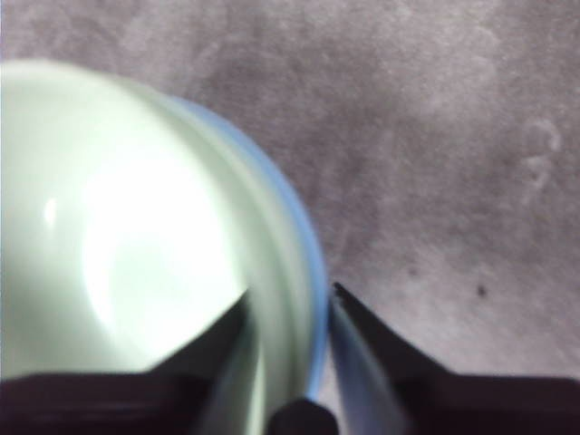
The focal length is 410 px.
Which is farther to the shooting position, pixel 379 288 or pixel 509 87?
pixel 379 288

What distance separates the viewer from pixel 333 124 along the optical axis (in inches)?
6.57

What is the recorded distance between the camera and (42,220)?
166mm

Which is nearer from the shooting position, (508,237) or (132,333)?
(508,237)

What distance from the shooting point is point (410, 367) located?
83 millimetres

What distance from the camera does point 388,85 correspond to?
0.157 m

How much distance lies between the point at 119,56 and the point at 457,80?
0.534 feet

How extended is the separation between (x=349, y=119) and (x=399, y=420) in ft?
0.388

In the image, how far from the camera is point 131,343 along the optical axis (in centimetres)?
17.1

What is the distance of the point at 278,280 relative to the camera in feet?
0.398

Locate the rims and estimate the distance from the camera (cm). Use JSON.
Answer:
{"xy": [304, 263], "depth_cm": 14.2}

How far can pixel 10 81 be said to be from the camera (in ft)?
0.467

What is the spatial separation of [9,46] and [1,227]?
143mm

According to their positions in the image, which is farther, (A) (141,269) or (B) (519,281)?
(A) (141,269)

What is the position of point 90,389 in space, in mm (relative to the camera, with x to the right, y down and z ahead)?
(-28, 23, 55)

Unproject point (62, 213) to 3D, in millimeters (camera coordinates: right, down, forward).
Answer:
(-96, -1, 167)

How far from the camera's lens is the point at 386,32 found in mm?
156
